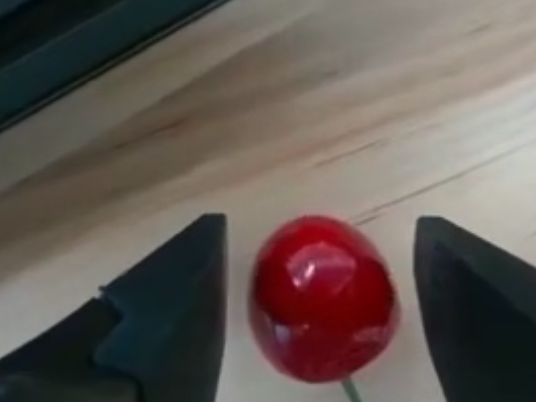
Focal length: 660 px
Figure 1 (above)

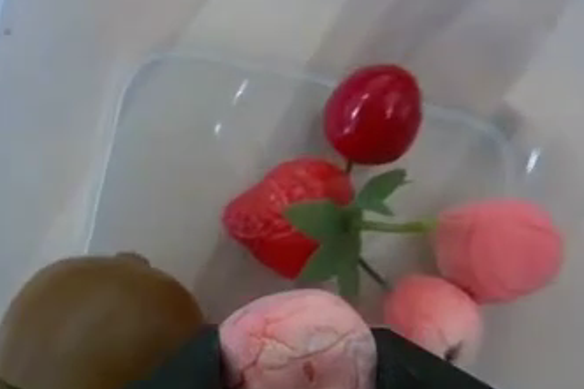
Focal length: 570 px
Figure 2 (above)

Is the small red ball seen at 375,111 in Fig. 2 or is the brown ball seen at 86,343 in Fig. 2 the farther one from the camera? The small red ball is further.
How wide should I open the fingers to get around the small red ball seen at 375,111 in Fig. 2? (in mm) 25 mm or so.
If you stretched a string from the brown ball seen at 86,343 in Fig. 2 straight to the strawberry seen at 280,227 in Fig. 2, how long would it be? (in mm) About 57 mm apart.
